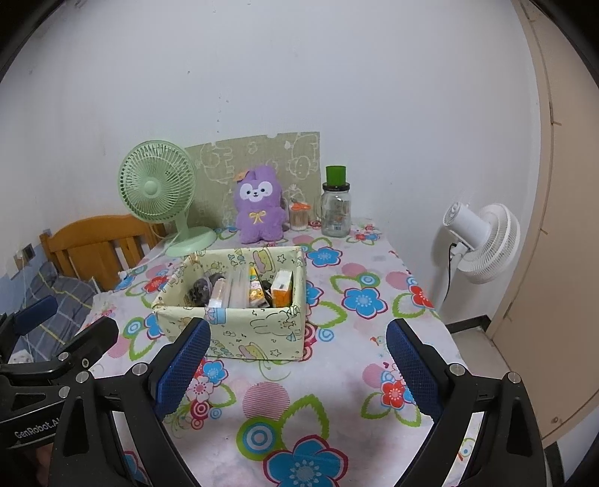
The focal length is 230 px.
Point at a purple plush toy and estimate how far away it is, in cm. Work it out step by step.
Location: (261, 215)
Edge pixels: (236, 206), (280, 202)
Span in the image = √((280 - 236)² + (206 - 202)²) = 44 px
Actual span ≈ 12.4 cm
Distance from the camera = focal length × actual span / span in the image = 230 × 12.4 / 44 = 64.8 cm
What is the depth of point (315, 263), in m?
0.505
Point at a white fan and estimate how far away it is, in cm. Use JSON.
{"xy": [487, 235], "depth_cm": 53.8}
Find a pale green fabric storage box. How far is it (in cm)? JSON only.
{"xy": [265, 333], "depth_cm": 25.9}
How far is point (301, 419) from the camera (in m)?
0.216
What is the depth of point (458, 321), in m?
1.038
